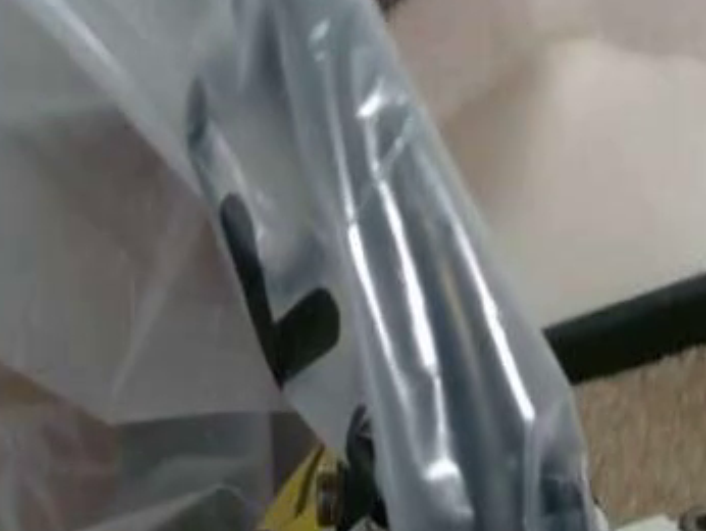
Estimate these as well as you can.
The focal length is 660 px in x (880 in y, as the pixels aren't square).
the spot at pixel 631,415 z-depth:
17.7 in
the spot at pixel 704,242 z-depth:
16.2 in
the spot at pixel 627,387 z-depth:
18.1 in
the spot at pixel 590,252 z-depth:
16.8 in
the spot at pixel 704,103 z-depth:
14.4 in
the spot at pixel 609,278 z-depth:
17.1 in
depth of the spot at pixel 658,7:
11.1 in
